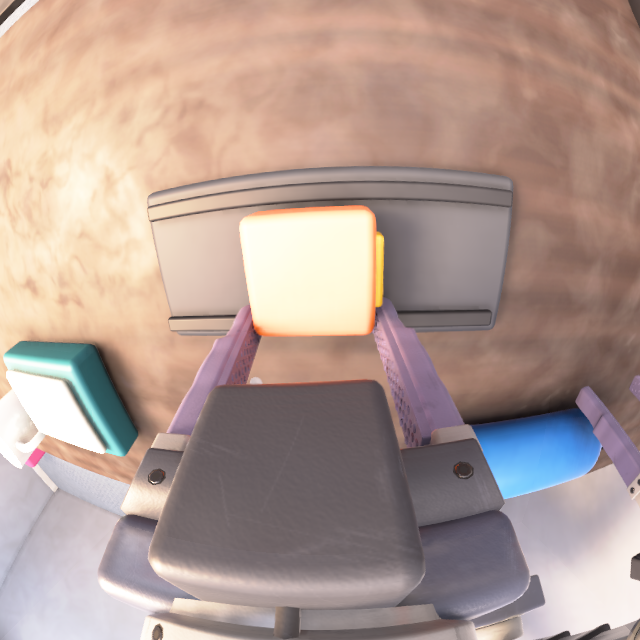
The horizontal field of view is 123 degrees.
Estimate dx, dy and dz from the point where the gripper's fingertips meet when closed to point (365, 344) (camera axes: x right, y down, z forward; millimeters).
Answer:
(33, 20, 31)

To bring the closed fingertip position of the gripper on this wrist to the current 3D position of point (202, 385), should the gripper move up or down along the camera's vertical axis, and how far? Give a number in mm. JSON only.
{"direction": "down", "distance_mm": 27}

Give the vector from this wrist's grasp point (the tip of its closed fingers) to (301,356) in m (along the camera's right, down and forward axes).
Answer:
(-0.010, 0.029, 0.038)

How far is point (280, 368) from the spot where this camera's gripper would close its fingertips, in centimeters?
6.4

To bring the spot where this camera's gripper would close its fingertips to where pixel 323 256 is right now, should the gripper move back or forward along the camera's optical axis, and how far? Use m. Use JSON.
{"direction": "back", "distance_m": 0.043}

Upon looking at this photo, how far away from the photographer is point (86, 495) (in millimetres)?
2191

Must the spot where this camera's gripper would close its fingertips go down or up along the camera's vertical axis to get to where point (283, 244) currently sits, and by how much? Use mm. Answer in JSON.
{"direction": "up", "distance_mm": 29}

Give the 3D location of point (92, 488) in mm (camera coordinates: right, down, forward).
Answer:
(-2262, 1676, 2026)

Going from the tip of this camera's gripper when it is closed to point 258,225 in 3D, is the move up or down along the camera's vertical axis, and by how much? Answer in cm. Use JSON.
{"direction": "up", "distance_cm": 3.7}

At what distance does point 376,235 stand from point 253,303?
0.065 metres

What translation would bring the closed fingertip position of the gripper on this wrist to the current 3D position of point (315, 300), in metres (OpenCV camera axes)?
(0.000, -0.006, -0.034)

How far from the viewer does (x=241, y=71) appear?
0.124 m

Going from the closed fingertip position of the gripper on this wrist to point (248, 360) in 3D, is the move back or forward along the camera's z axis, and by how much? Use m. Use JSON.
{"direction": "back", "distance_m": 0.036}

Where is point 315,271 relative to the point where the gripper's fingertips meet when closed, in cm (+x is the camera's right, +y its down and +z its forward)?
(0.1, -1.8, -4.0)

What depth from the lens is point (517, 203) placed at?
0.147 metres

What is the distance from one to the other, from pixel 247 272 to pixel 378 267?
0.196 feet

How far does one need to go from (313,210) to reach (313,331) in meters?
0.056

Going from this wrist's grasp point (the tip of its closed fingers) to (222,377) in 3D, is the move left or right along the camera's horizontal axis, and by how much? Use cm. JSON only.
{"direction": "left", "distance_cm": 3.4}

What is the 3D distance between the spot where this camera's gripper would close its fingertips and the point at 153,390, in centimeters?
17.6

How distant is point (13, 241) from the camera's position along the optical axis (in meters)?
0.176
